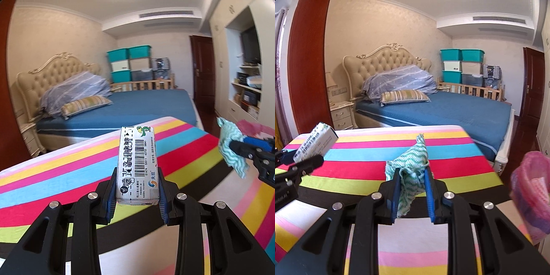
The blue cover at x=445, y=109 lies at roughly 119 centimetres from the camera.
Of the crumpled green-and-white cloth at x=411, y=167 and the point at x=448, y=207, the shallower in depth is the point at x=448, y=207.
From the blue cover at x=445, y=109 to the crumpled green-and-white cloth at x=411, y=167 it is 115 centimetres.
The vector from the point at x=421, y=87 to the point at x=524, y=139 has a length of 221 centimetres.
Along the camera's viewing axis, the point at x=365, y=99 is 187 centimetres out.
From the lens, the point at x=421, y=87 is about 203 centimetres away.
